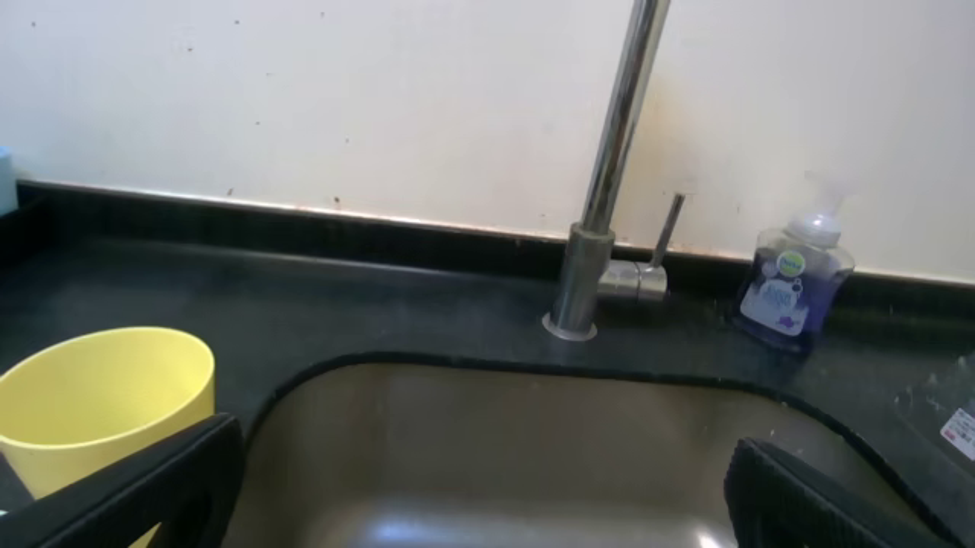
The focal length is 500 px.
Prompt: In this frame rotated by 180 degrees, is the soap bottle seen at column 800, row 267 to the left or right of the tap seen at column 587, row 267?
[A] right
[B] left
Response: [B]

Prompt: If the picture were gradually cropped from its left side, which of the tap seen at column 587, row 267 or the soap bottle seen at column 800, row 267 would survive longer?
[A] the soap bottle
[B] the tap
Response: [A]

